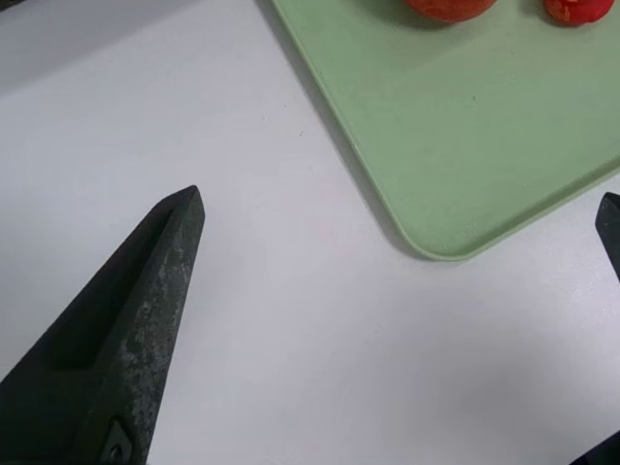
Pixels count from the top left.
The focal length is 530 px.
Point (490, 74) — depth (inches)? 13.2 inches
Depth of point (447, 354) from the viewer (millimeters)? 318 millimeters
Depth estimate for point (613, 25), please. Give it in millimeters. 341 millimeters
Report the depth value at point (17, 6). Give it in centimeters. 34.0 centimeters
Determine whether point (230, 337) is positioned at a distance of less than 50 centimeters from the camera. Yes
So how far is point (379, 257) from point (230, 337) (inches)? 4.0 inches
